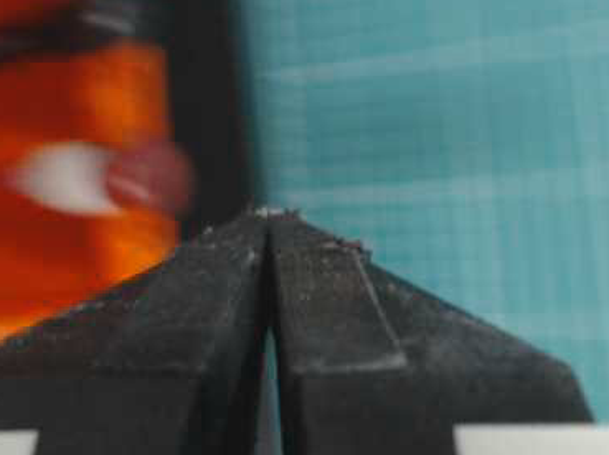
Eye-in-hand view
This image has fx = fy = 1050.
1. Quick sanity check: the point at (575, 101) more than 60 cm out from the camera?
no
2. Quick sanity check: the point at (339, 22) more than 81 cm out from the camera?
no
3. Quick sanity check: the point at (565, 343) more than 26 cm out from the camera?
yes
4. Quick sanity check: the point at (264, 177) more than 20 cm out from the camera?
yes
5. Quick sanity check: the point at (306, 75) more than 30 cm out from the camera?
yes
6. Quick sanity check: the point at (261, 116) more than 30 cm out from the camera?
yes
